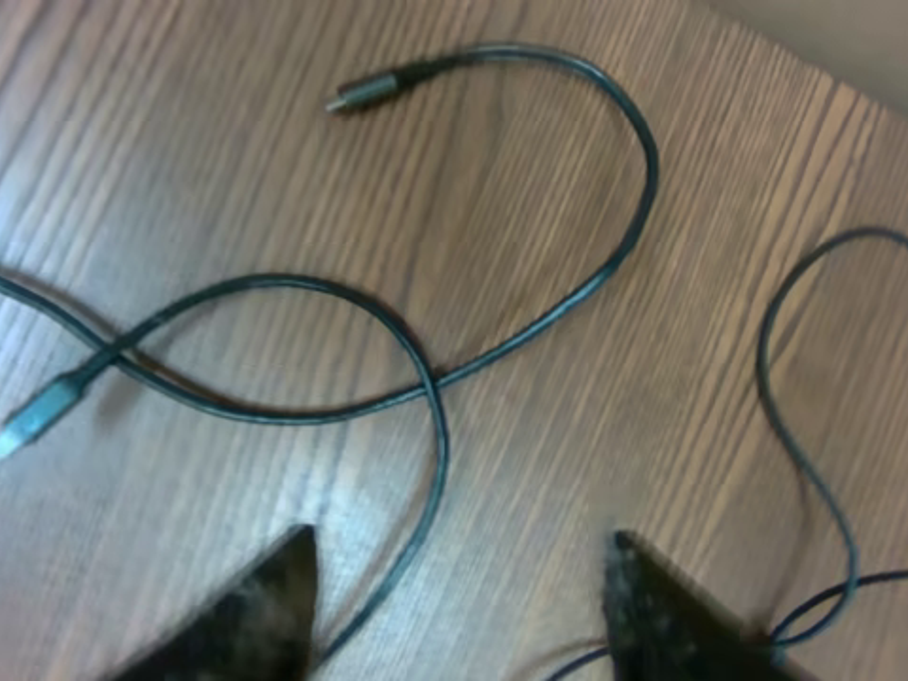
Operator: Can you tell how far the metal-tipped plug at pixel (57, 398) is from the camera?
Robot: 21.5cm
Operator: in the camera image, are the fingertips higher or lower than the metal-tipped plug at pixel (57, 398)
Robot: lower
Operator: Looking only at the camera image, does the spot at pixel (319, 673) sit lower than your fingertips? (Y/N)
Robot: Y
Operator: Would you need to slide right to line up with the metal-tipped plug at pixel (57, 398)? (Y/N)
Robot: N
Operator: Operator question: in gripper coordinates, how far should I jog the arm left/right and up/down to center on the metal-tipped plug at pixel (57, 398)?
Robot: 14.5cm to the left, then 4.0cm down
